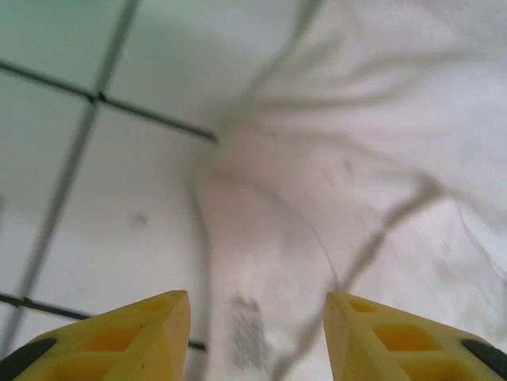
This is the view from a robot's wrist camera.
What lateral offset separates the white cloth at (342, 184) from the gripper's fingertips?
right 46 mm
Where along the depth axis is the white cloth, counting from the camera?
roughly 167 mm
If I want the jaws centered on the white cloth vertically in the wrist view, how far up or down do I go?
up 2 mm
